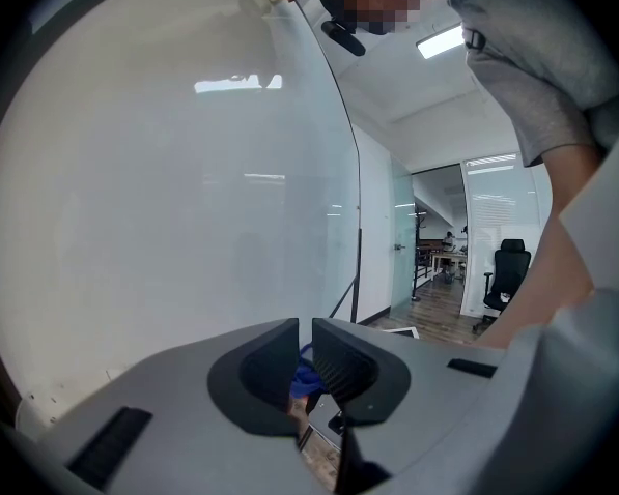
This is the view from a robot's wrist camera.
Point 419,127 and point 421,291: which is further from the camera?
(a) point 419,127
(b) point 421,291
b
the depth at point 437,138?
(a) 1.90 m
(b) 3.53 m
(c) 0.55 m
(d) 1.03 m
a
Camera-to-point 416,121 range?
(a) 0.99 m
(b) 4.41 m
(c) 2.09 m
c
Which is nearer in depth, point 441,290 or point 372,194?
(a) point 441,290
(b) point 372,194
b
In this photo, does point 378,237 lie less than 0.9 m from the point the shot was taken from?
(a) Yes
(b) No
b
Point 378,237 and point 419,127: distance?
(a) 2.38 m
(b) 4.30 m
a
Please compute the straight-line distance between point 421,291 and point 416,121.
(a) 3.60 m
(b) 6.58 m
a
